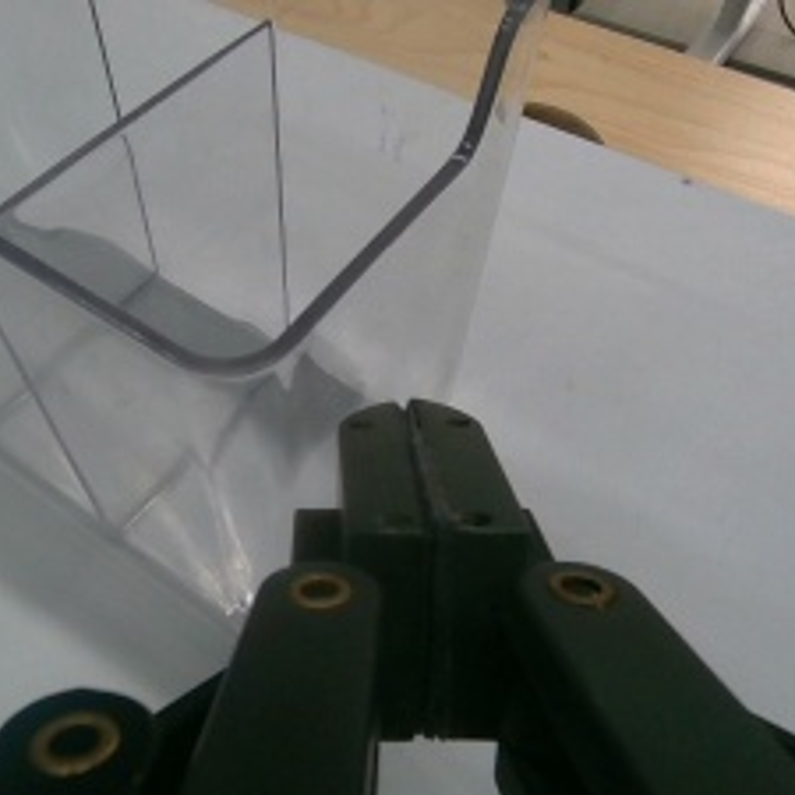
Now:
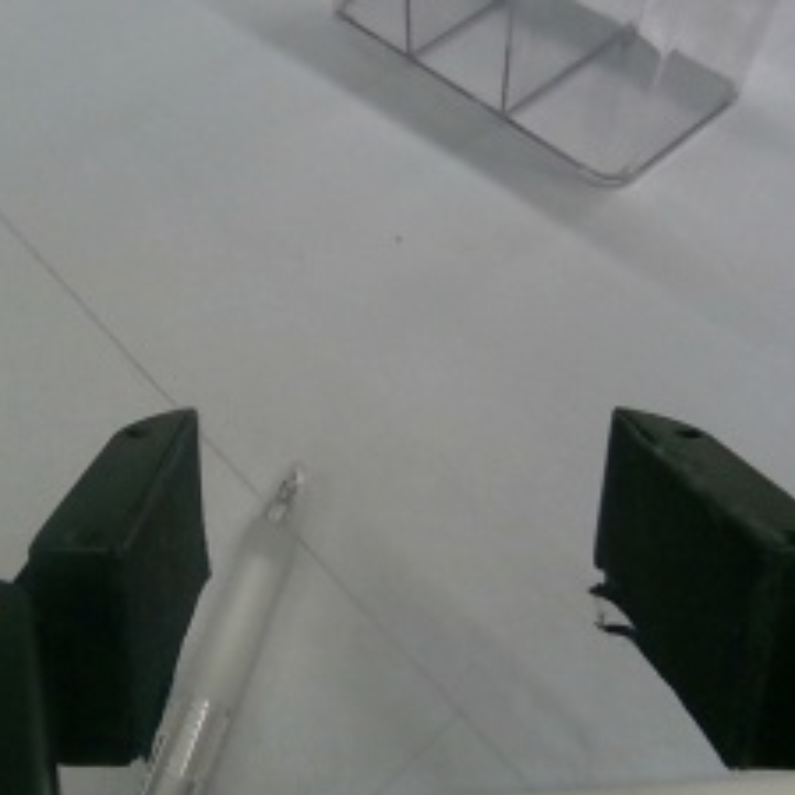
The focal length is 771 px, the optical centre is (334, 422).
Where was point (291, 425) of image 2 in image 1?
out of view
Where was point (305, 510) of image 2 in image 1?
out of view
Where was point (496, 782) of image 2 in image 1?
out of view
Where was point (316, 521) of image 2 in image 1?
out of view
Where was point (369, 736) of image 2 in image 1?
out of view
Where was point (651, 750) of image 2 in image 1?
out of view
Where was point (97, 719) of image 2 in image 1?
on the gripper
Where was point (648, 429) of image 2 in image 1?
on the gripper
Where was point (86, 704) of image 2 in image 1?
on the gripper
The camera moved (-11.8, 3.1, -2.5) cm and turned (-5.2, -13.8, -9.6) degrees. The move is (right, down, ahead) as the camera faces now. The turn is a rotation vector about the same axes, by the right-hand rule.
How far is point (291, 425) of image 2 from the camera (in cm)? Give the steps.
In image 1: out of view, so can't triangulate
Depth ~ 18.9 cm
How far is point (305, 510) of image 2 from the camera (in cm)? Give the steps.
In image 1: out of view, so can't triangulate
Depth ~ 17.8 cm
